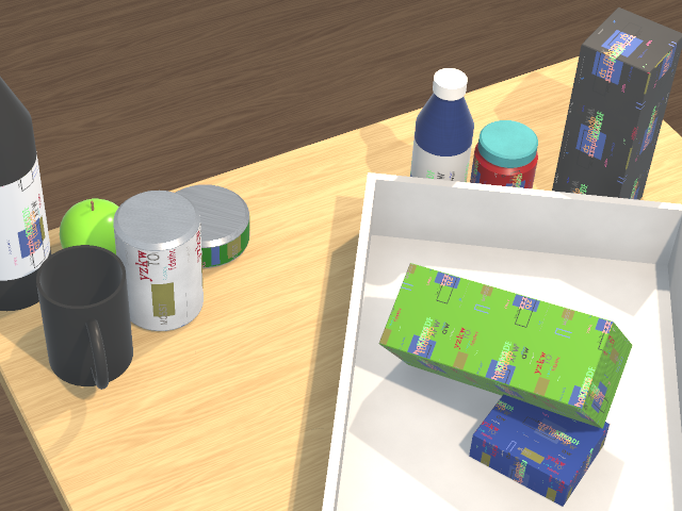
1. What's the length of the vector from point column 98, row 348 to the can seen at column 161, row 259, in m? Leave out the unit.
0.10
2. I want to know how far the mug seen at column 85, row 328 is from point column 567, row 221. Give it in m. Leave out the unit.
0.46
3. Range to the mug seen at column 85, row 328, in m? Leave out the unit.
1.16
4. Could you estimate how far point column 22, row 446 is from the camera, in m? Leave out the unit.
2.31
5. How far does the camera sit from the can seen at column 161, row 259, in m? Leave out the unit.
1.19
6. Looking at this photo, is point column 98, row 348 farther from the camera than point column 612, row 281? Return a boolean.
False
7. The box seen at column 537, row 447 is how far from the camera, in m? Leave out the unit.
1.15
